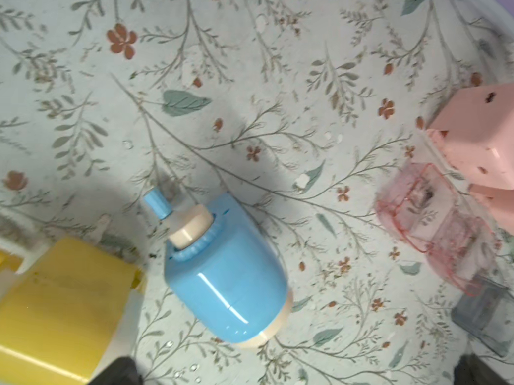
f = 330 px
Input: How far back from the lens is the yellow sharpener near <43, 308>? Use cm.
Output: The camera is 15.4cm from the yellow sharpener near <43, 308>.
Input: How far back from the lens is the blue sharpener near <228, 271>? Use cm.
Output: The camera is 17.4cm from the blue sharpener near <228, 271>.
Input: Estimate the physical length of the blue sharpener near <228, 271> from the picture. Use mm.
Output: Probably 87mm.
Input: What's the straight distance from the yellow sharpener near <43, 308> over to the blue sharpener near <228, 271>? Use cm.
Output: Just about 8.4cm.
